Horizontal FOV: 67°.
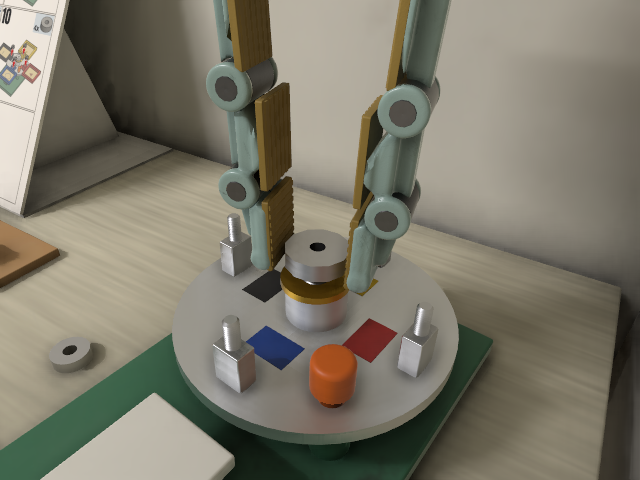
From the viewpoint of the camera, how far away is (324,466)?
0.244 metres

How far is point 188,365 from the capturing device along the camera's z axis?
0.250m

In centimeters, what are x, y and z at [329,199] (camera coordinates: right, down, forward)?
(1.0, -4.2, 50.2)

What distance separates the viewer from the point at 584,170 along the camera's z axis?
14.85 inches

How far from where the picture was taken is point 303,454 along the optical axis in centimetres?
24.9

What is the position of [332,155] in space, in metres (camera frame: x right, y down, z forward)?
(0.013, -0.086, 0.493)

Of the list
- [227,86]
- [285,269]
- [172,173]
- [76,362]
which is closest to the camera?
[227,86]

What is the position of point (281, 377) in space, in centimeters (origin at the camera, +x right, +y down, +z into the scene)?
(-1.9, 6.9, 24.5)

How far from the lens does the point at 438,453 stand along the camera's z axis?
26.7cm

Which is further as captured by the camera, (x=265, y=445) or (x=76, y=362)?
(x=76, y=362)

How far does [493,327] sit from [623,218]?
0.458 feet

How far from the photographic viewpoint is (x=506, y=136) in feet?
1.298

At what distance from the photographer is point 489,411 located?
291 millimetres

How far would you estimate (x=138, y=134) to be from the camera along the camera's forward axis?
0.637 meters

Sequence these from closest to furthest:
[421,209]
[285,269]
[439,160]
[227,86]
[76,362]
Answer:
[227,86]
[285,269]
[76,362]
[439,160]
[421,209]

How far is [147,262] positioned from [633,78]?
1.269 ft

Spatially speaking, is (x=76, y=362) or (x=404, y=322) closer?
(x=404, y=322)

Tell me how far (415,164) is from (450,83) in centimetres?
21.9

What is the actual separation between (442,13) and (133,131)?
1.798ft

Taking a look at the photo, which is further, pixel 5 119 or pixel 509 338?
pixel 5 119

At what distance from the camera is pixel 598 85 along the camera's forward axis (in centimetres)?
34.6

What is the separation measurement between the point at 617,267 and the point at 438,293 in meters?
0.195

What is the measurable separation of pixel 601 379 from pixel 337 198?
292mm
